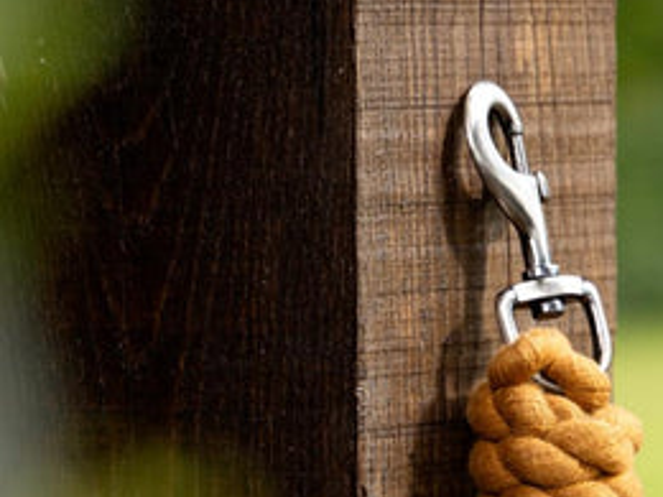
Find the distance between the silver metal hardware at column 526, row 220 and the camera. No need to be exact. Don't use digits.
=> four feet
